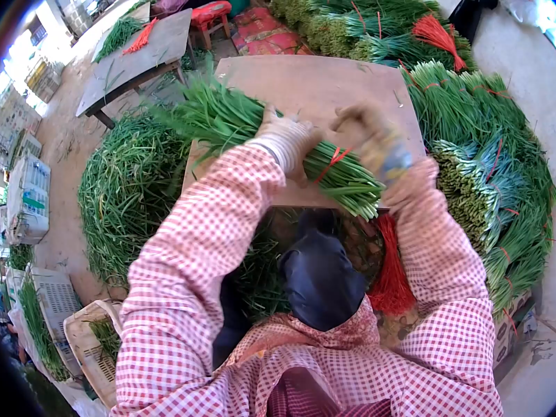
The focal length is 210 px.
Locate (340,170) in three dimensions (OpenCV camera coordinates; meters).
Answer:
(0.103, -0.063, 0.338)

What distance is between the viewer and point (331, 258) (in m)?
0.374

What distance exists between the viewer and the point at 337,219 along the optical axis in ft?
2.678

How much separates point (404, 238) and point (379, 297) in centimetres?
55.5

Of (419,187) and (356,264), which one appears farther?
(356,264)

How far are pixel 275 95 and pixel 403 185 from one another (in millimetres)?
413

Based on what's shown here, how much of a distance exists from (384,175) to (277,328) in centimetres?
34.7

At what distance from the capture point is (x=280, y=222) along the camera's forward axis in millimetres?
855

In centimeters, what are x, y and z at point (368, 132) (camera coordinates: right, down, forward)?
(10.8, -9.2, 22.9)

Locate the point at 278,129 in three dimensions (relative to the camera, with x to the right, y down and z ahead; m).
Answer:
(-0.001, -0.115, 0.298)

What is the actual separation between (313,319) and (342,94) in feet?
1.760

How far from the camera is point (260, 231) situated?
82.4cm

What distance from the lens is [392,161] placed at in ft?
0.740

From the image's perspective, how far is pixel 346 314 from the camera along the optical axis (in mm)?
346

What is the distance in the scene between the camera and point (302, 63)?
52.6 centimetres

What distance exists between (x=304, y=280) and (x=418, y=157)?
1.336ft

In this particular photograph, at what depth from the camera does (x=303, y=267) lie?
374 millimetres

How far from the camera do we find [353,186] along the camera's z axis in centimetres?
33.8

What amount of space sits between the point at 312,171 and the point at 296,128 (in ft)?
0.281
